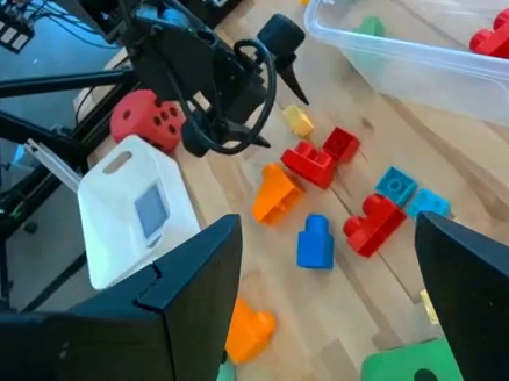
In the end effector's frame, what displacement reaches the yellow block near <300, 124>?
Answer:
Left 11 mm, down 61 mm, forward 385 mm
